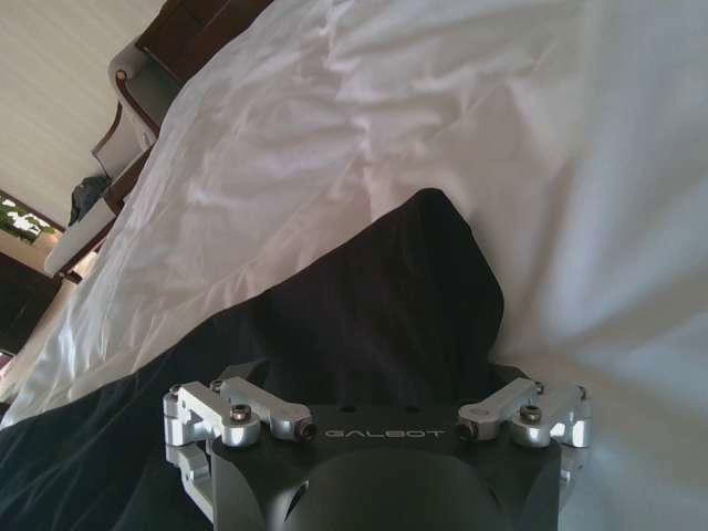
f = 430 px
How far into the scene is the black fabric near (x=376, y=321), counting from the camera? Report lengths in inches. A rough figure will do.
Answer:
9 in.
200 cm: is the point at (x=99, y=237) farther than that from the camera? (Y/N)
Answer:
Y.
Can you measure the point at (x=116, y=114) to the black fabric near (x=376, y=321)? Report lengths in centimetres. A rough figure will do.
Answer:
386 cm.
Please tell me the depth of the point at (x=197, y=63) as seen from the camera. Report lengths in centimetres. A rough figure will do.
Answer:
275 cm.
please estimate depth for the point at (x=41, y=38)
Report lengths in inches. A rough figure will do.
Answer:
120 in.
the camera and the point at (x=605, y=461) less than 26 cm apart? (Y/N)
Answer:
Y.
